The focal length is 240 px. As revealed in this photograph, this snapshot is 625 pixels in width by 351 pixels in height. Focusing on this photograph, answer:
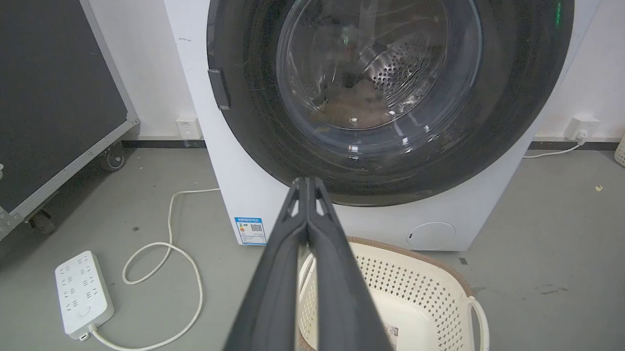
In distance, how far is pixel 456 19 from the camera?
0.341 meters

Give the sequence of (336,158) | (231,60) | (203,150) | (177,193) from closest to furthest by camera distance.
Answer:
(231,60) → (336,158) → (177,193) → (203,150)

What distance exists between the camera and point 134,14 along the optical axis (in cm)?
81.8

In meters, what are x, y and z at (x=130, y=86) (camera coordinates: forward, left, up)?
(0.991, 0.773, 0.378)

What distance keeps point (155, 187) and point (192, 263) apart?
1.464 ft

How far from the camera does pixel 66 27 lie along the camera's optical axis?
72.3 cm

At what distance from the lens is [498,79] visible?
0.334m

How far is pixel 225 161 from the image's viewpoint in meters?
0.496

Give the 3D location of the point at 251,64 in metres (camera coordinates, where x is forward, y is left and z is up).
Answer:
(0.362, 0.094, 0.168)

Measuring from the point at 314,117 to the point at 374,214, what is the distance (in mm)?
268

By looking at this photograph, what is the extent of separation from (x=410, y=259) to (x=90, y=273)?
0.809m

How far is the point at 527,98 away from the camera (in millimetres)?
328

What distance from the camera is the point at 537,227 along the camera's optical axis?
2.373ft

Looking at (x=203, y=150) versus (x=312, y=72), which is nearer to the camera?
(x=312, y=72)

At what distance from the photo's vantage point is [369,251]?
53.6 cm

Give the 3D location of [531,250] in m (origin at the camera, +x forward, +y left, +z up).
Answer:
(0.665, -0.616, -0.211)

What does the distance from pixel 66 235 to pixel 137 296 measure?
42.4 cm

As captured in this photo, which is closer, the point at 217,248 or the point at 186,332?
the point at 186,332

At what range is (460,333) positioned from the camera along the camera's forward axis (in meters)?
0.422

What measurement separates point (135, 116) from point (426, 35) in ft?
3.930

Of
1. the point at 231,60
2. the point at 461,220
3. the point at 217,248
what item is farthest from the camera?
the point at 217,248

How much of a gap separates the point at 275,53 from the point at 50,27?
2.795 feet

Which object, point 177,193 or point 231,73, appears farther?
point 177,193
